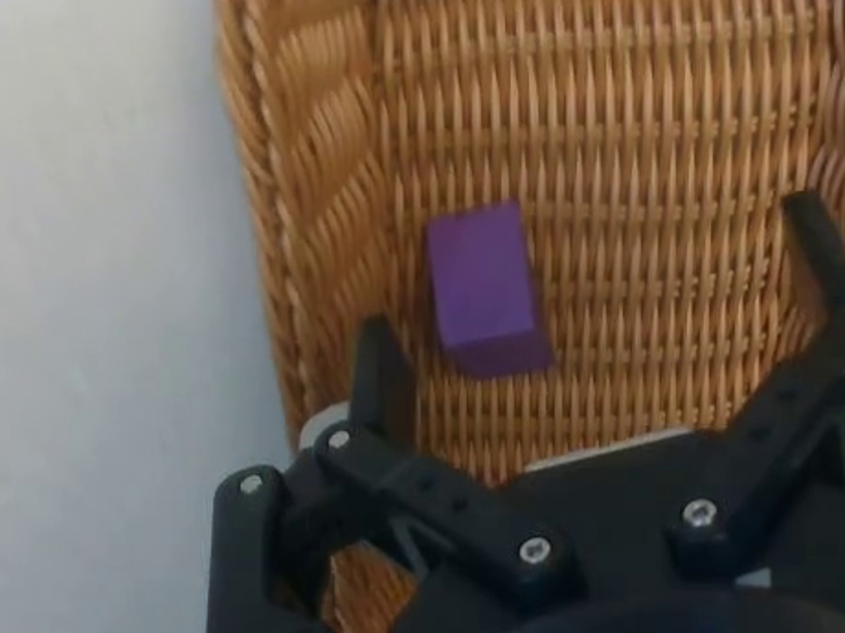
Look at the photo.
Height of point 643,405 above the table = 1.5cm
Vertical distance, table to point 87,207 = 0.0cm
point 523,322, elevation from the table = 4.1cm
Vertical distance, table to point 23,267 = 0.0cm
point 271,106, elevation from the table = 6.5cm
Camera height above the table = 34.1cm
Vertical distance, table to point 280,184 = 6.5cm
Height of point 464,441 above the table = 1.6cm
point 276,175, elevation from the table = 6.5cm
